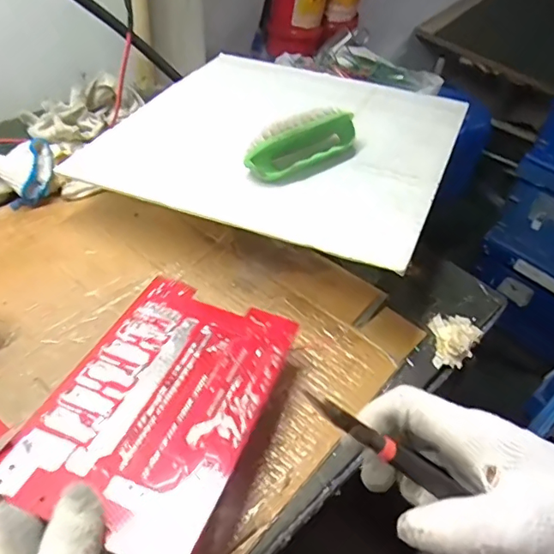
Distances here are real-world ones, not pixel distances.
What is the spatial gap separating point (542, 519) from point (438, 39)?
193.3 cm

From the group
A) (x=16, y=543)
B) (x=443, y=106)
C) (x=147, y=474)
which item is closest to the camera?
(x=16, y=543)

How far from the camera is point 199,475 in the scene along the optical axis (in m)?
0.304

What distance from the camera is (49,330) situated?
425 mm

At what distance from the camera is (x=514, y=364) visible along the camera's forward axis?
4.492 feet

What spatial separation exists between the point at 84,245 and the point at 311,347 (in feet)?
0.797

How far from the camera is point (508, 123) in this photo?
183.3cm

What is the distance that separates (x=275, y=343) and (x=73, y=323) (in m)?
0.177

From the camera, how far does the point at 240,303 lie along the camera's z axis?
1.526ft

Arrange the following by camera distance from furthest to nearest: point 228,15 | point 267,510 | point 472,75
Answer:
point 472,75, point 228,15, point 267,510

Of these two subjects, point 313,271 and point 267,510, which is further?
point 313,271

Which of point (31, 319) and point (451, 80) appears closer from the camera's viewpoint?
point (31, 319)

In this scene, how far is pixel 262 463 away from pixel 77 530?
0.142 metres

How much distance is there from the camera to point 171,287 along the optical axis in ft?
1.381

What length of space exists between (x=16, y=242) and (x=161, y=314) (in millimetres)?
198

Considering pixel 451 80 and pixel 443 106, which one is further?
pixel 451 80

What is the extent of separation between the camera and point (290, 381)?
0.407 metres

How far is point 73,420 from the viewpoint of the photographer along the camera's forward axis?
32.1 centimetres

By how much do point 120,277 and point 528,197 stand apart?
3.553ft

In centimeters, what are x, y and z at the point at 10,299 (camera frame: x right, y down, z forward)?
(-23.0, 2.0, 44.3)

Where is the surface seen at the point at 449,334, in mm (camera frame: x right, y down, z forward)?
(150, 50, 446)

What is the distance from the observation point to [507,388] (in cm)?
136.6

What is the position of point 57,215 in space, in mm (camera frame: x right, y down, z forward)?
(-226, -63, 526)
